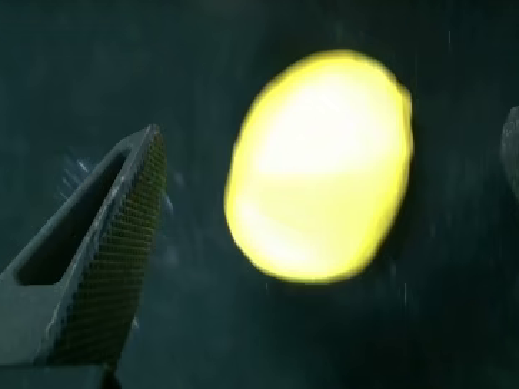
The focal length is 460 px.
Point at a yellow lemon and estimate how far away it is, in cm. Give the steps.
Location: (319, 175)
Edge pixels: (238, 138), (404, 194)
Span in pixels = √((404 − 238)² + (194 − 138)²) = 175 px
Physical span ≈ 5.5 cm
Distance = focal length × physical span / span in pixels = 460 × 5.5 / 175 = 14.5 cm
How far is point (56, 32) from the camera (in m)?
0.19
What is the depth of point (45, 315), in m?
0.07
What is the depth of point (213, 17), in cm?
19.0
